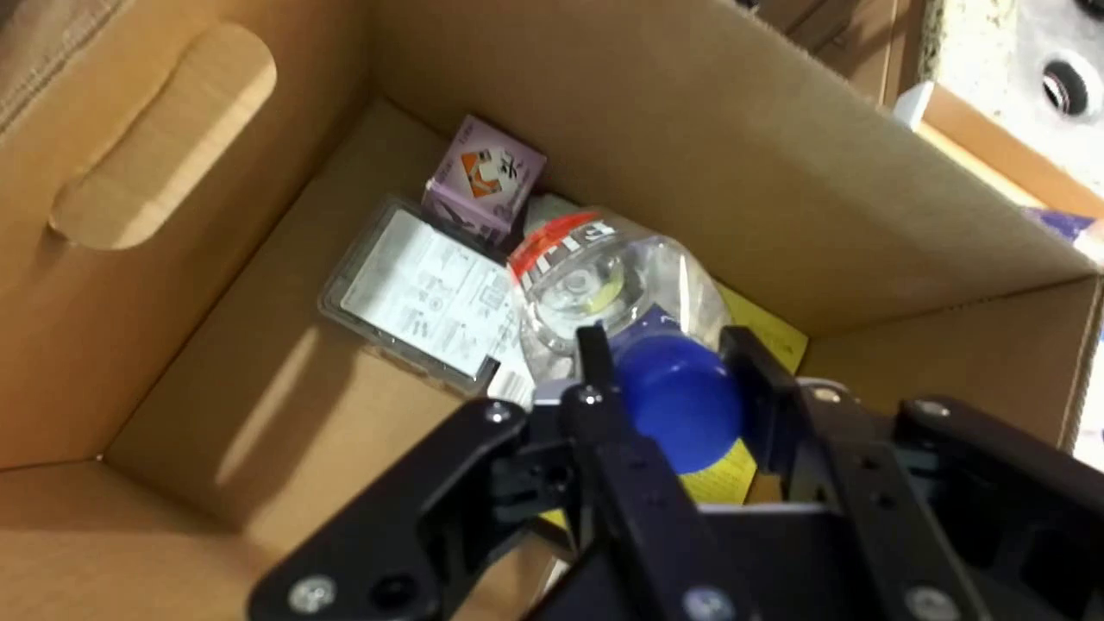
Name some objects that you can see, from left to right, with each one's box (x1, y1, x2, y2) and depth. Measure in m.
cardboard box: [0, 0, 1101, 621], 0.402 m
clear plastic package: [319, 196, 518, 396], 0.432 m
small purple box: [422, 116, 546, 243], 0.416 m
clear plastic package: [509, 210, 731, 383], 0.198 m
yellow book: [543, 283, 808, 527], 0.447 m
cardboard box: [894, 81, 1104, 220], 0.603 m

